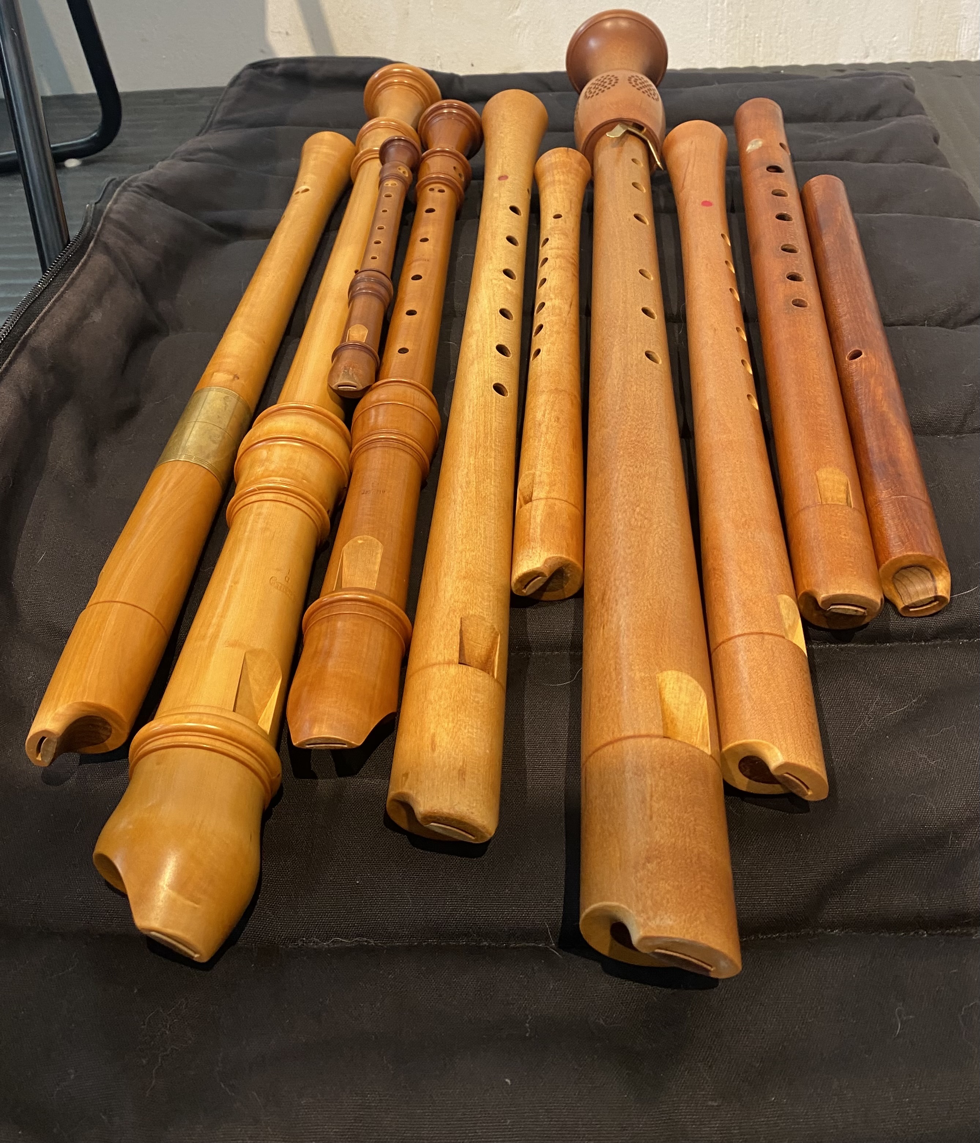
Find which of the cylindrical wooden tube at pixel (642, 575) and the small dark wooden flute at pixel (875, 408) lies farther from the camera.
The small dark wooden flute is the farther one.
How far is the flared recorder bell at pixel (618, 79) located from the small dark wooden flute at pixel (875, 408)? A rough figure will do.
About 0.31 m, straight-line.
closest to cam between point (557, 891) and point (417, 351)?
Point (557, 891) is closer.
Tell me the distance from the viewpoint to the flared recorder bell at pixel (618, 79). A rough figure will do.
It's 0.74 m away.
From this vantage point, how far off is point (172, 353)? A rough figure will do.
Point (172, 353) sits about 0.69 m away.
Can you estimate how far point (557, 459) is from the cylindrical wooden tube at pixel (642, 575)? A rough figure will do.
approx 0.08 m
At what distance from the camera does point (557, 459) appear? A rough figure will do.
Close to 0.54 m.
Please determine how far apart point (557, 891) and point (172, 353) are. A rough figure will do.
About 0.40 m, straight-line.
